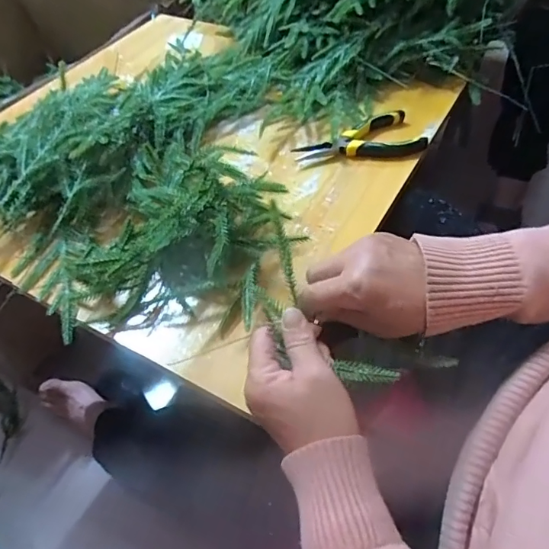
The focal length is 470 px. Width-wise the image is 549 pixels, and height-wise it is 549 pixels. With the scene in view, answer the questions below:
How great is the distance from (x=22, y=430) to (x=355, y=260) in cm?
87.2

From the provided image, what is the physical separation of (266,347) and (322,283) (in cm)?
6.0

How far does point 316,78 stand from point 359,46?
73mm

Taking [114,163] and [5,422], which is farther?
[5,422]

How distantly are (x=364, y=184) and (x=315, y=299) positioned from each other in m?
0.260

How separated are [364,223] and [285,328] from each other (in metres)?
0.219

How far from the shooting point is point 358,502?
27.2 cm

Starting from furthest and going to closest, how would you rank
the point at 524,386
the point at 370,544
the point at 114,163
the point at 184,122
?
the point at 184,122 → the point at 114,163 → the point at 524,386 → the point at 370,544

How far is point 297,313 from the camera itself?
1.089ft

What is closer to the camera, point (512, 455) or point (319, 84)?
point (512, 455)

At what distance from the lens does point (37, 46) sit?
3.832 ft

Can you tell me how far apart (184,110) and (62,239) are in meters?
0.229

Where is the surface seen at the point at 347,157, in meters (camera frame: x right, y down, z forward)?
(0.090, -0.144, 0.579)

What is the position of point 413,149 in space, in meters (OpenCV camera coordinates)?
(0.170, -0.152, 0.573)

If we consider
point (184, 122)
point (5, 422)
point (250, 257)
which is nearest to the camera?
point (250, 257)

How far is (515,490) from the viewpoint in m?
0.248

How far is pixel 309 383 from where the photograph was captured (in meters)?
0.293

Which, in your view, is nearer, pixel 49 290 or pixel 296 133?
pixel 49 290

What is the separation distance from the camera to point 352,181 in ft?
1.819

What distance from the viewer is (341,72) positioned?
25.76 inches

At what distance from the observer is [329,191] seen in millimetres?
541

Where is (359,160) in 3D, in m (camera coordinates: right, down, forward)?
(0.104, -0.140, 0.576)

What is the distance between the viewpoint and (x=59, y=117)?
0.535 m
